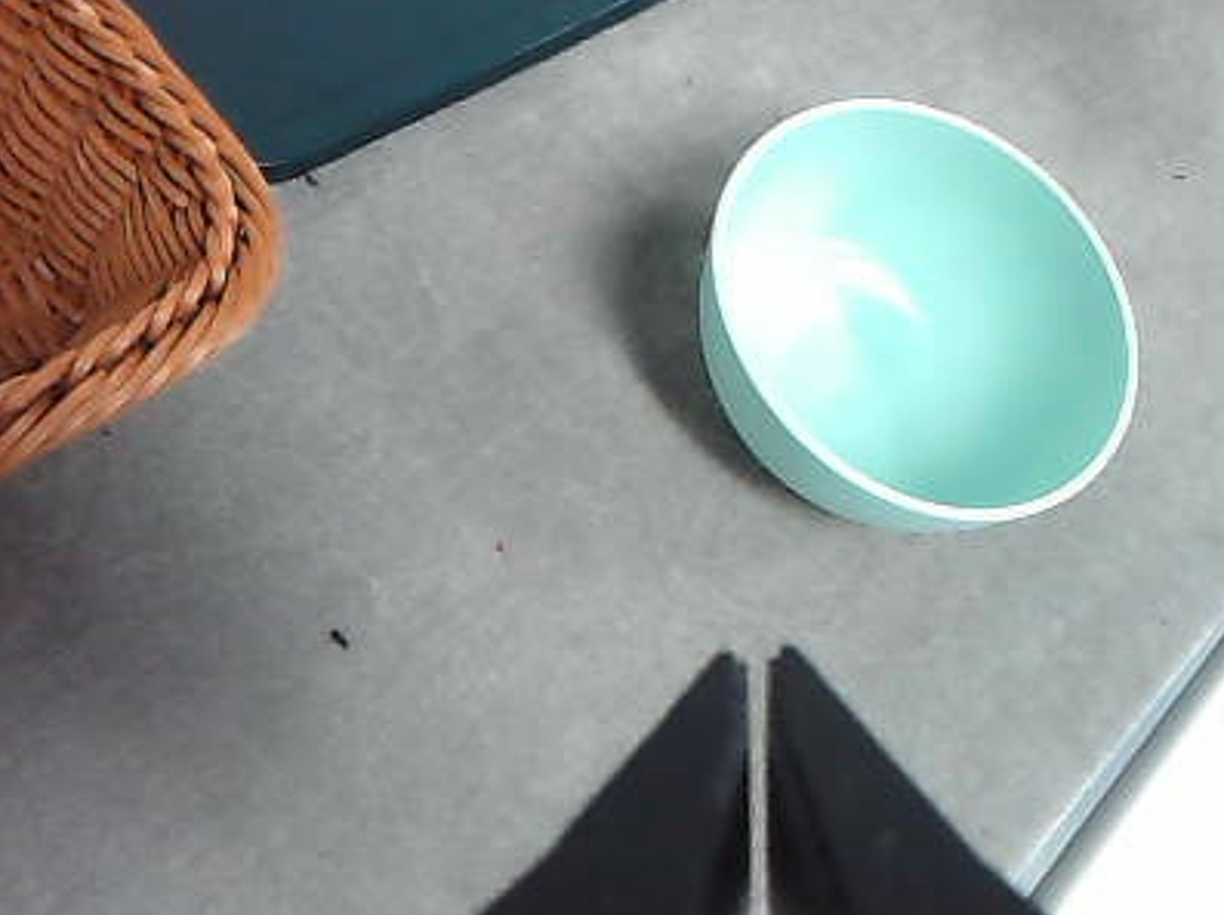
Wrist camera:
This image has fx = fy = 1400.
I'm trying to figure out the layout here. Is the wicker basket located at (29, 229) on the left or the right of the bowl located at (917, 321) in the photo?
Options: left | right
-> left
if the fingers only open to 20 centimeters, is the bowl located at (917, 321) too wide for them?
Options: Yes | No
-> No
